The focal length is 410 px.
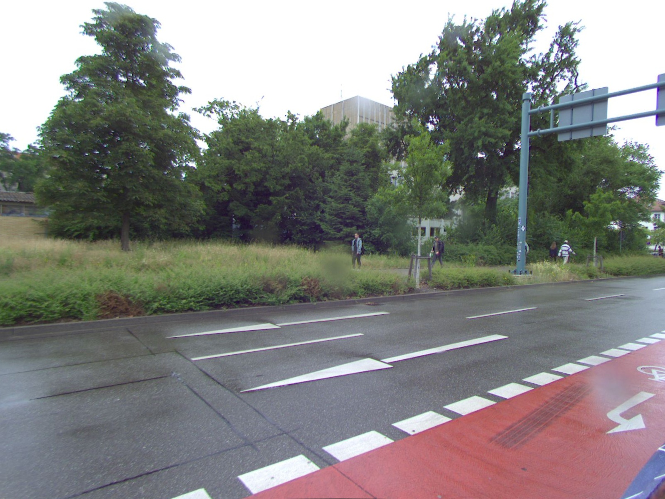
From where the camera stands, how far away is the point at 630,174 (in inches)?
1495

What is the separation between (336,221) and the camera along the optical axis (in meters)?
25.1

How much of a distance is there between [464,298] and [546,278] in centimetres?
762

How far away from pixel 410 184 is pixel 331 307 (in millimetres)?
5269

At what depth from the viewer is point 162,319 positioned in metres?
8.17

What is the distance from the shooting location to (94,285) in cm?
781

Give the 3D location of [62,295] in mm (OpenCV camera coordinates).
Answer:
(-4841, 791, 7519)

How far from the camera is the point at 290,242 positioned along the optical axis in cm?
2815

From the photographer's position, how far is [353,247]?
1880 centimetres

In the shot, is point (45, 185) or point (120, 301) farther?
point (45, 185)

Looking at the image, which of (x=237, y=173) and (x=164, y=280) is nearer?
(x=164, y=280)

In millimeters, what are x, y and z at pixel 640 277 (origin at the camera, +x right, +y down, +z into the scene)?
(16254, 1444, 21494)

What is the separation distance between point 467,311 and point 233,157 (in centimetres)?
2274

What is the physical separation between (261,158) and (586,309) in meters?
21.0

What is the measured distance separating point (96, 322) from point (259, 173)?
69.5 feet

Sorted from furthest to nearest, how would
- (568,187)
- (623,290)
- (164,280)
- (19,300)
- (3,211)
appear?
1. (568,187)
2. (3,211)
3. (623,290)
4. (164,280)
5. (19,300)

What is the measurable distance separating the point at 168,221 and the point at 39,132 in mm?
5998

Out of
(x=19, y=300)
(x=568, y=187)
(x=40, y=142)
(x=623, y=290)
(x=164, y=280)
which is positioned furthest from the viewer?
(x=568, y=187)

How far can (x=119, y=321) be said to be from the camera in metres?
7.75

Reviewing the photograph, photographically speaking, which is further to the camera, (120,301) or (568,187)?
(568,187)

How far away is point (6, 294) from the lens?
720 centimetres

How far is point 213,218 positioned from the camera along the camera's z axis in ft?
93.9

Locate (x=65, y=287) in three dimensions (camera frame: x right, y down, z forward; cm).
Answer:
(-492, 68, 771)
